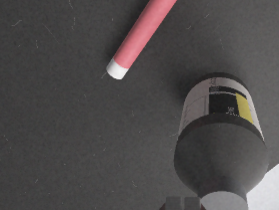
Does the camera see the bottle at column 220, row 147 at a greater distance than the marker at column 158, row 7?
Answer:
Nope.
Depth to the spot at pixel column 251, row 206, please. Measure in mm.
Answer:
About 1395 mm.
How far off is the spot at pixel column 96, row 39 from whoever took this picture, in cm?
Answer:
About 27.4 cm.
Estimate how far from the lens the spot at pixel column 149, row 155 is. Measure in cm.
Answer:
About 32.0 cm.
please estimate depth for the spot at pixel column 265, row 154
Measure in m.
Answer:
About 0.171 m.
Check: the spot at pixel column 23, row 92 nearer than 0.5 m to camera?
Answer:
Yep.
